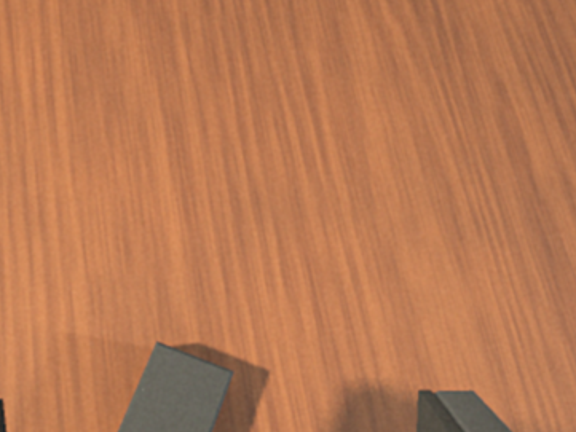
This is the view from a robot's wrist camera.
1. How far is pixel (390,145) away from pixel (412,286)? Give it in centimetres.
6.5 cm
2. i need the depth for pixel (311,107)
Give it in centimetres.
25.2 cm
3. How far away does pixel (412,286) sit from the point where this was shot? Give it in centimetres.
23.0 cm
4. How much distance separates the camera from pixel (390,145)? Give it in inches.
10.1 in
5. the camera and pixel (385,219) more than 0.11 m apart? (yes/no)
yes
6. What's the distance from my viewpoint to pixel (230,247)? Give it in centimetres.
21.5 cm
